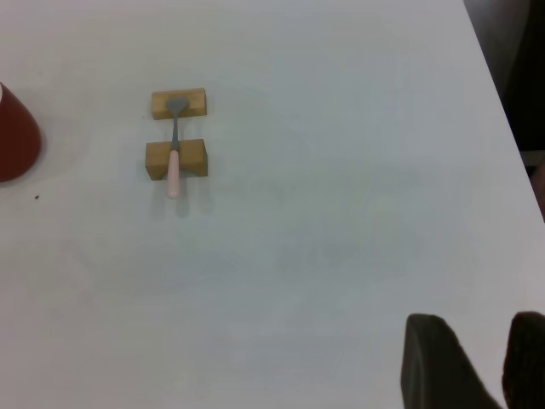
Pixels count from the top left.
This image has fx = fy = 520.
If I'm looking through this camera, how far away is the spot at column 77, row 30 in centimetres?
69.5
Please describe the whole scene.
A small utensil with a grey head and a pink handle rests across two wooden blocks on a pale, mostly empty tabletop. Part of a dark red, rounded object shows at the left edge. Dark gripper fingers are visible in the lower right corner.
Tell me the distance from the camera to the spoon seen at column 173, row 166. Give it in centimetres.
52.5
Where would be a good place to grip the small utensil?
Across its narrow handle, between the blocks
Tell me if the spot at column 302, row 194 is nearer to the camera than 96 cm. (Y/N)
Y
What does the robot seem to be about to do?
Probably pick up the small utensil
The spot at column 370, row 384 and the spot at column 347, row 135: how much farther off is the second one in centimetres?
14.2
